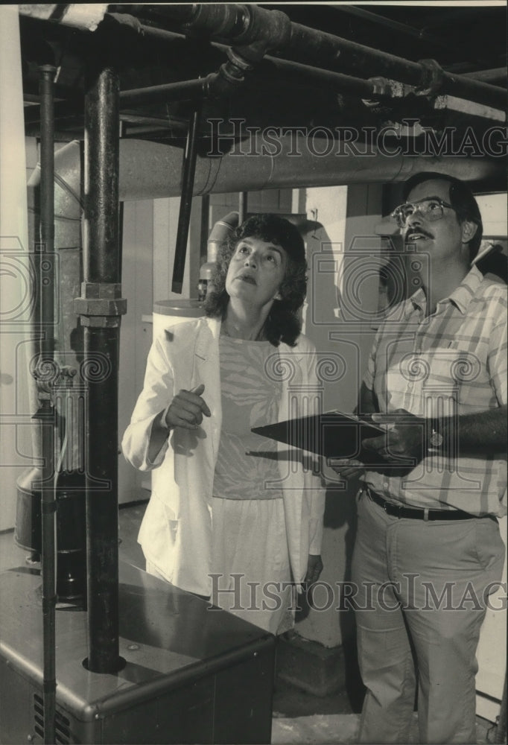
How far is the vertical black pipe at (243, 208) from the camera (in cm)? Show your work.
Edge pixels: (241, 192), (240, 224)
Actual span ≈ 10.6 cm
Apparent span = √((241 − 240)² + (224 − 192)²) = 32 px
Focal length ≈ 710 px
Depth = focal length × actual span ÷ apparent span = 710 × 10.6 ÷ 32 = 235.2 cm
